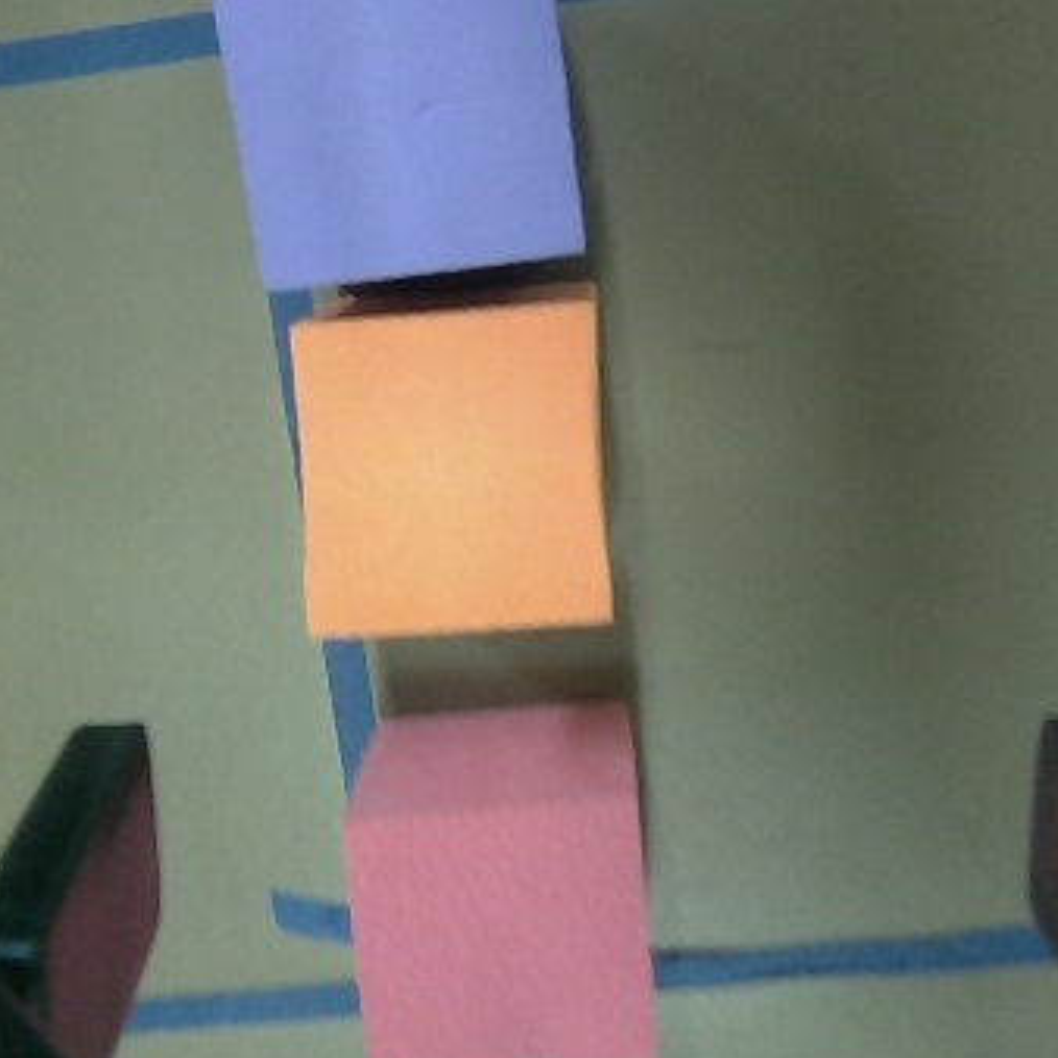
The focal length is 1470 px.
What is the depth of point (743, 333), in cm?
32.9
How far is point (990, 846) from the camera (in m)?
0.346
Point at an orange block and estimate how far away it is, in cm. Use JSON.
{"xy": [446, 421], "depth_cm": 27.6}
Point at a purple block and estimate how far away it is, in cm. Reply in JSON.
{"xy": [395, 82], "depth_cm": 26.4}
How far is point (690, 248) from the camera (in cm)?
32.7
